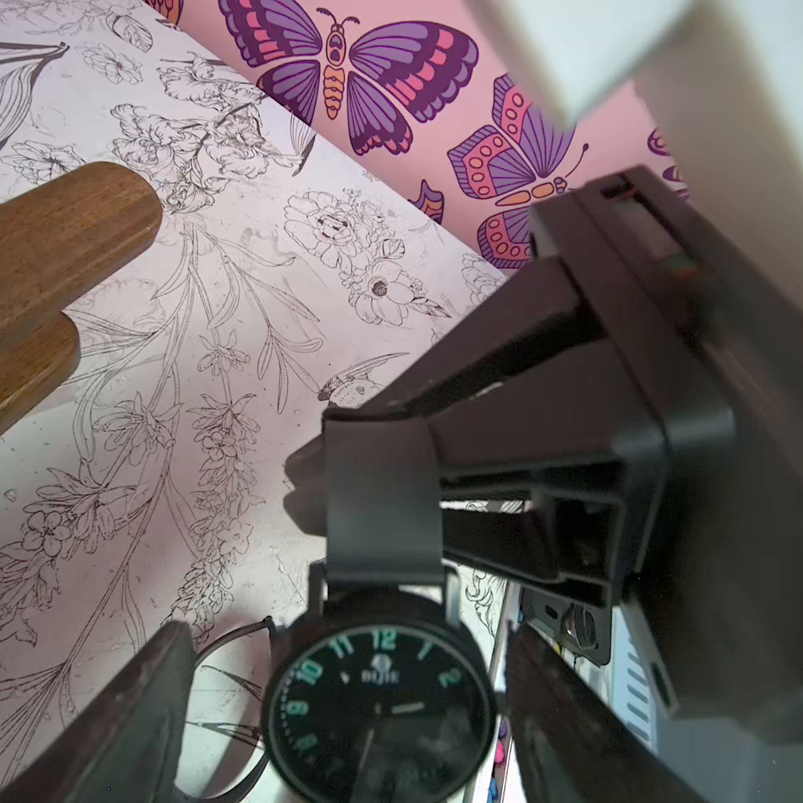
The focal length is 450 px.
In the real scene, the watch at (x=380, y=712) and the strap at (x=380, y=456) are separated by 4.1 cm, point to point.
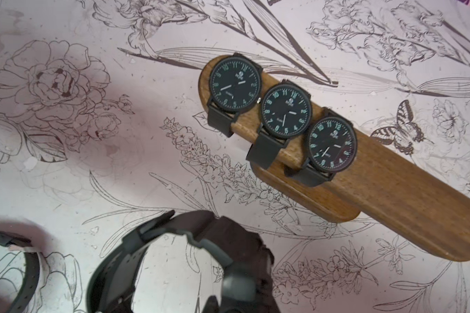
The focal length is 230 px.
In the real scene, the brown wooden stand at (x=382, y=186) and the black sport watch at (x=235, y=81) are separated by 13.6 cm, point to point.
